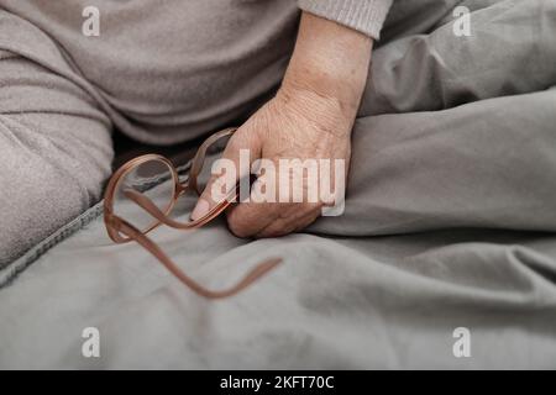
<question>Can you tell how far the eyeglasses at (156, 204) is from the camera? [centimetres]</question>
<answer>Its depth is about 56.4 centimetres.</answer>
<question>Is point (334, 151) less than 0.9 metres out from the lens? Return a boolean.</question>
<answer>True</answer>
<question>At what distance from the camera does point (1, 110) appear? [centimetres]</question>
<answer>Looks like 55.7 centimetres.</answer>
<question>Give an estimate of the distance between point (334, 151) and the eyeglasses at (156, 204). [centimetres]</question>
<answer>Around 13.0 centimetres, point to point.</answer>
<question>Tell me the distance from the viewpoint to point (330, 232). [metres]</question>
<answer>That's 0.535 metres.</answer>
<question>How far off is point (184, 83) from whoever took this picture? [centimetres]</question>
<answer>About 60.0 centimetres from the camera.</answer>
